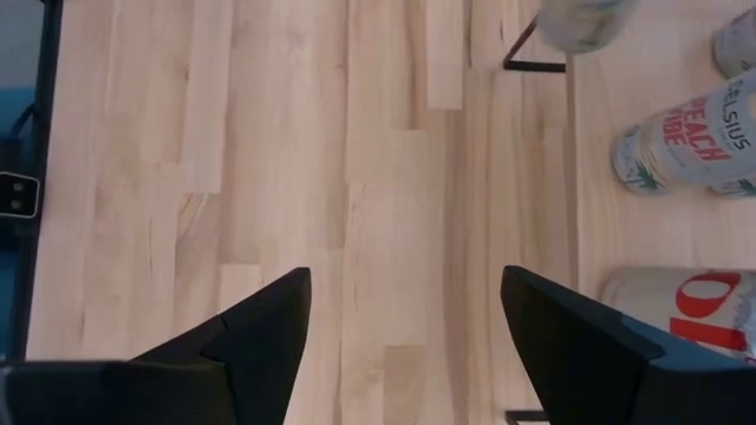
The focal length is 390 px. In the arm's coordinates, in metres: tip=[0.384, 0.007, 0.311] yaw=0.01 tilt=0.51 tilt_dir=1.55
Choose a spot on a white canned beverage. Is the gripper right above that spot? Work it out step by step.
White canned beverage: at (689, 148)
Where the gripper would land: (379, 275)
Offset right in the picture ≈ 0.177 m
Offset up in the picture ≈ 0.075 m
Picture right, in the arm's axes = (cos(yaw), sin(yaw)) = (cos(0.01), sin(0.01)) = (1.000, 0.010)
Picture up, in the arm's axes = (-sin(yaw), cos(yaw)) = (-0.010, 1.000)
Move = offset right × picture right + offset up × picture up = 0.177 × (1.000, 0.010) + 0.075 × (-0.010, 1.000) = (0.176, 0.077) m
New position = tip + move = (0.384, 0.007) + (0.176, 0.077) = (0.560, 0.084) m
Length of the move = √(0.176² + 0.077²) = 0.192 m
Lined up (within 0.02 m)? 0.192 ≥ 0.02, so no
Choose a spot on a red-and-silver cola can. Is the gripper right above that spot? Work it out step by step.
Red-and-silver cola can: at (693, 301)
Where the gripper would land: (379, 275)
Offset right in the picture ≈ 0.162 m
Offset up in the picture ≈ -0.013 m
Picture right, in the arm's axes = (cos(yaw), sin(yaw)) = (cos(0.01), sin(0.01)) = (1.000, 0.010)
Picture up, in the arm's axes = (-sin(yaw), cos(yaw)) = (-0.010, 1.000)
Move = offset right × picture right + offset up × picture up = 0.162 × (1.000, 0.010) + (-0.013) × (-0.010, 1.000) = (0.162, -0.011) m
New position = tip + move = (0.384, 0.007) + (0.162, -0.011) = (0.546, -0.004) m
Length of the move = √(0.162² + (-0.011)²) = 0.162 m
Lined up (within 0.02 m)? 0.162 ≥ 0.02, so no
